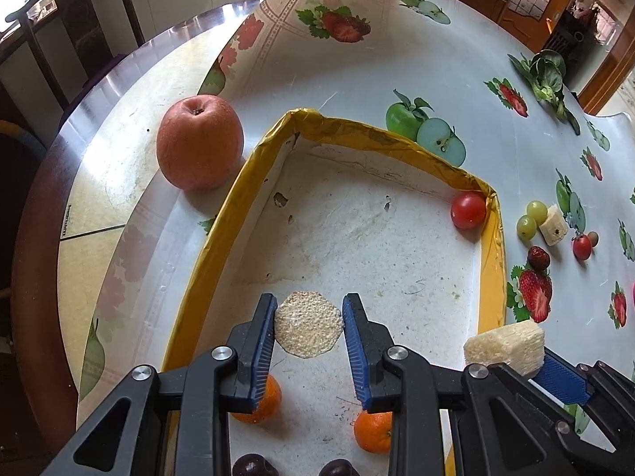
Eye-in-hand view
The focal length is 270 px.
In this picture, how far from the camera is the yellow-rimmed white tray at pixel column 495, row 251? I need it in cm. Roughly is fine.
Roughly 17 cm.

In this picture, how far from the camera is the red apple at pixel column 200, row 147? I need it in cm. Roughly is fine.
Roughly 16 cm.

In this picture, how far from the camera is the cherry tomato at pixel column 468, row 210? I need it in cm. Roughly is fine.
Roughly 19 cm.

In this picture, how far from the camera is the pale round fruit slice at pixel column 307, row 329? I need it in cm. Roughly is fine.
Roughly 11 cm.

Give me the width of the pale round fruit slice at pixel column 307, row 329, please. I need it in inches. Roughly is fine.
Probably around 1 in.

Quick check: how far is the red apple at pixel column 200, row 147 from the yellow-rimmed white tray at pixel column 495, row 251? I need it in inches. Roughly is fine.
Somewhere around 9 in.

